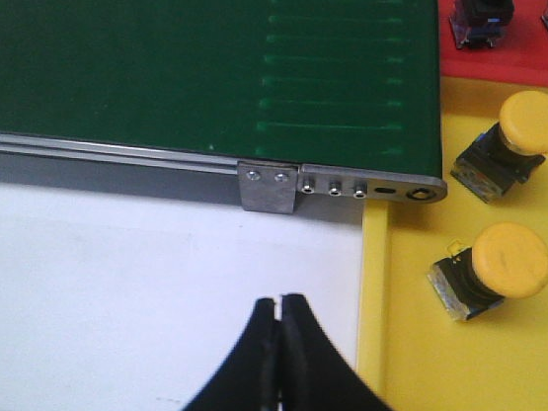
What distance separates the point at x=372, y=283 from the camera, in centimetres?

27.9 cm.

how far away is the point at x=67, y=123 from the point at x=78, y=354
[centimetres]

13.5 cm.

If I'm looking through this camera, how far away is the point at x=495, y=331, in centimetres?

29.7 cm.

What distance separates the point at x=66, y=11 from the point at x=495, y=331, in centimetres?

32.0 cm.

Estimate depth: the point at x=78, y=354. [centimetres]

29.1 cm.

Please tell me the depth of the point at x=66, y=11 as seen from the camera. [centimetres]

29.0 cm.

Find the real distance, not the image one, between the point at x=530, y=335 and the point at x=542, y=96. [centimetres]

14.2 cm.

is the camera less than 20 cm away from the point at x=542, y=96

Nope.

